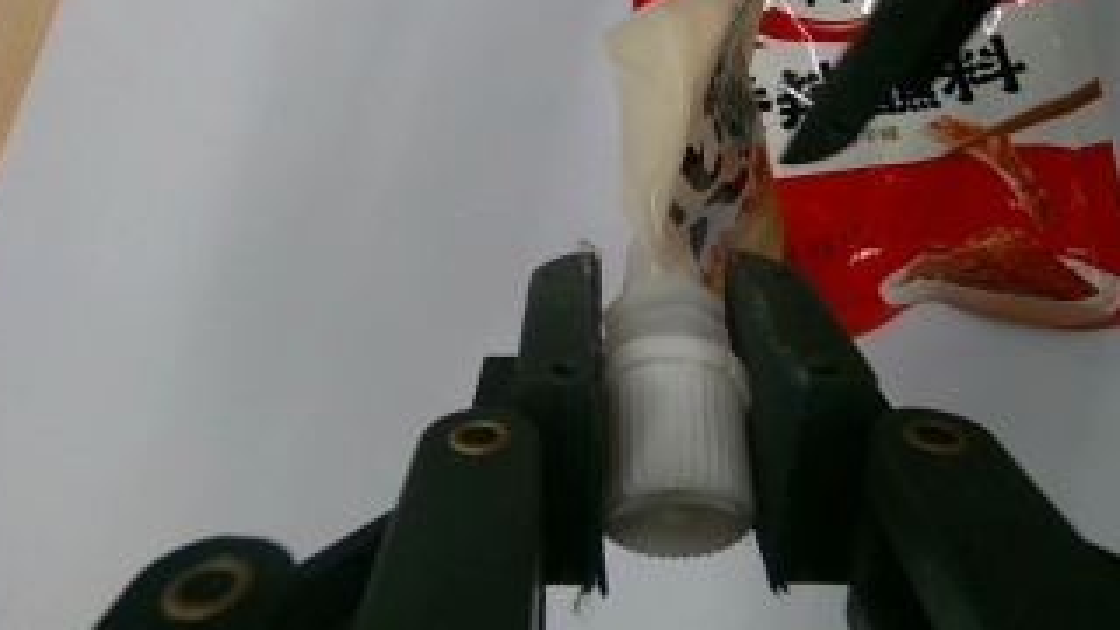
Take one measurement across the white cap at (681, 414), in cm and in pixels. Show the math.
True size ≈ 1.4 cm
Endpoints: (610, 414), (743, 414)
Size in pixels = 743 − 610 = 133 px
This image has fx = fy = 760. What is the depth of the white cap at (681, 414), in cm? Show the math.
Distance from the camera = focal length × true size / size in pixels = 760 × 1.4 / 133 = 8.0 cm
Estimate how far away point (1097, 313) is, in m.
0.240
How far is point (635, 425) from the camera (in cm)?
8.1
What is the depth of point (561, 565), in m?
0.078
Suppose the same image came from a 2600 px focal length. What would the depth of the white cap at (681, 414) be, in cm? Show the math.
Distance from the camera = focal length × true size / size in pixels = 2600 × 1.4 / 133 = 27.4 cm
